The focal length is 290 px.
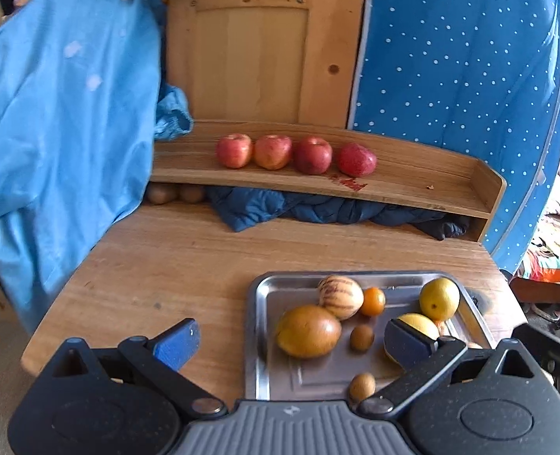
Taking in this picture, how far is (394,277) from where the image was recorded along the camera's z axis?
0.374m

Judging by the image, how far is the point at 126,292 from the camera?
1.107 feet

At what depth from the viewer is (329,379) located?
0.264m

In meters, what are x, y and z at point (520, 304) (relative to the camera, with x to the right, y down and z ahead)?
(1.317, 0.393, 1.149)

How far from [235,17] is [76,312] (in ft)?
1.721

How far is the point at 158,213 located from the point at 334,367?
38.9cm

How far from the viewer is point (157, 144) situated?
0.542 m

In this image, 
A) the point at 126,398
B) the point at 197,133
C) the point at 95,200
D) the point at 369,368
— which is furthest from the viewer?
the point at 197,133

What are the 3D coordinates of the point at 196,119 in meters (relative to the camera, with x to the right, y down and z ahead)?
(-0.165, -0.216, 0.532)

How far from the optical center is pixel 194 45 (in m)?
0.448

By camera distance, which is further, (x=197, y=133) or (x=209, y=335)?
(x=197, y=133)

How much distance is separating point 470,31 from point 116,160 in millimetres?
647

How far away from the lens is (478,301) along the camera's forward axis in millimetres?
352

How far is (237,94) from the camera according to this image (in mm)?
505

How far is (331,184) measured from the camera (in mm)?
471

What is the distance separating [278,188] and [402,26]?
36.1 centimetres

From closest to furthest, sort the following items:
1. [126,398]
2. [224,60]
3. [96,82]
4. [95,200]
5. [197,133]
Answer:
[126,398]
[96,82]
[95,200]
[224,60]
[197,133]

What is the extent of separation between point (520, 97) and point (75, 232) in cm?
81.5

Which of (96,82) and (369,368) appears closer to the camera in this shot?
(369,368)

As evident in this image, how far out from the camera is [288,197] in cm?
47.9

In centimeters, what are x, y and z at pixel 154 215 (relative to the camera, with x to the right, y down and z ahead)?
(-22.2, -2.3, 48.3)

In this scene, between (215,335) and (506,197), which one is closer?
(215,335)

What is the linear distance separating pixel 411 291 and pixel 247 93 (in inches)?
17.28
